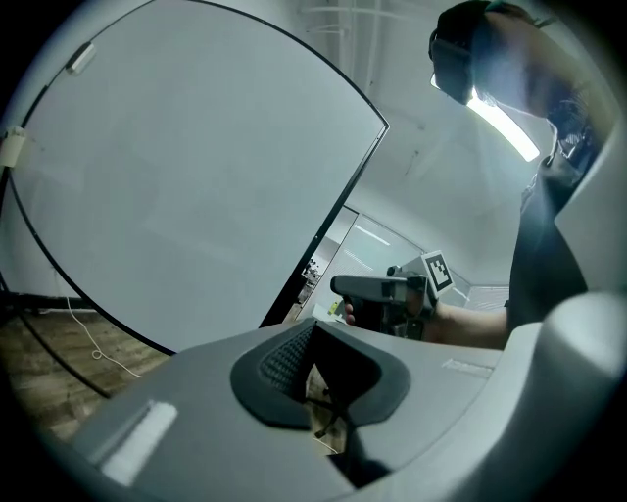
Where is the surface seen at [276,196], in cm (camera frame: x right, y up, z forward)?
(-8.2, 11.7, 30.2)

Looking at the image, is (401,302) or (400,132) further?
(400,132)

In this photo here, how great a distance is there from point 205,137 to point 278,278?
13.69 inches

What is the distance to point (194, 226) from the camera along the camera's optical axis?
0.245 meters

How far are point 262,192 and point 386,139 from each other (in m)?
2.888

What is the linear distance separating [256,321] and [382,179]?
3059 millimetres

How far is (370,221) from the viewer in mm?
2468

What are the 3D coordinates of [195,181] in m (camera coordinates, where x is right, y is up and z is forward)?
(-0.237, 0.138, 0.231)

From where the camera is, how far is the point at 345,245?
2.433 m

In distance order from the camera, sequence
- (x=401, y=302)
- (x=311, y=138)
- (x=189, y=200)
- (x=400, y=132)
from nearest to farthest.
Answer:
(x=401, y=302), (x=189, y=200), (x=311, y=138), (x=400, y=132)

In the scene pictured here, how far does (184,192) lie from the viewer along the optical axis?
226 millimetres

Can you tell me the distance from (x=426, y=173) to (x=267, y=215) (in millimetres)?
3108

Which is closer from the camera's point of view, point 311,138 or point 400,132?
point 311,138

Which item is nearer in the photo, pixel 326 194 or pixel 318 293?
pixel 326 194

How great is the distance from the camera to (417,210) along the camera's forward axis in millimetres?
2372

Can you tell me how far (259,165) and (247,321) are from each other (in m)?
0.351

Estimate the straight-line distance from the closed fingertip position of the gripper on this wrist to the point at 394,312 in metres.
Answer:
0.124

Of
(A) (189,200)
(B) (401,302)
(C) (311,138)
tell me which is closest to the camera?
(B) (401,302)

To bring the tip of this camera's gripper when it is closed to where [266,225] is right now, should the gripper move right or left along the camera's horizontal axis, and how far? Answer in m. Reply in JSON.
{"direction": "left", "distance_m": 0.109}

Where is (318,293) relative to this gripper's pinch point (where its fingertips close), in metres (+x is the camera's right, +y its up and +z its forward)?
(0.058, -0.627, 2.199)

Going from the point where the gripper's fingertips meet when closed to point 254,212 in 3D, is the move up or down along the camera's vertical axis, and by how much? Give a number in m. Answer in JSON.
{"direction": "up", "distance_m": 0.134}

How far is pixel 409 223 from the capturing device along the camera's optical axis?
236.5 centimetres

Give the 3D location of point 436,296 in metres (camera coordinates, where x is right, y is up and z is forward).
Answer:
(0.160, -0.060, 0.158)

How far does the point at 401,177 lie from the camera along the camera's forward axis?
2.483 m

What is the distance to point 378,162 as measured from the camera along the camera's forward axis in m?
2.459

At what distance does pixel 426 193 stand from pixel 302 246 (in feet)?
10.445

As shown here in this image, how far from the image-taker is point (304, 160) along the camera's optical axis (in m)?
0.312
